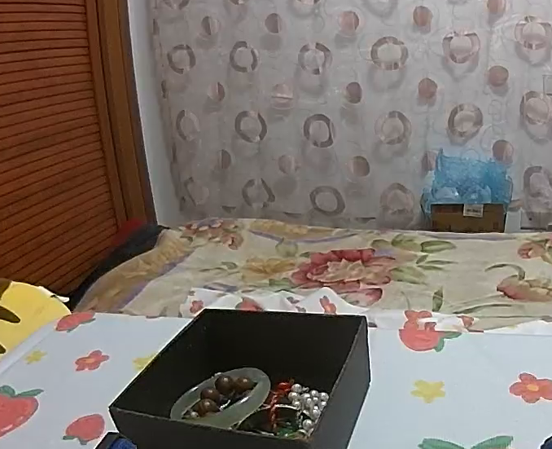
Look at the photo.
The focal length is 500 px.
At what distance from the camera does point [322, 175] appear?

2.25 m.

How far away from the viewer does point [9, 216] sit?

1.06 m.

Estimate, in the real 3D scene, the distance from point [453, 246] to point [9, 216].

1.14 m.

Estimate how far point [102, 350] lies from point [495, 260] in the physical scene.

1.05 m.

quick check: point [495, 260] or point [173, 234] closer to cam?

Point [495, 260].

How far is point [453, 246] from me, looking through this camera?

1.32 m.

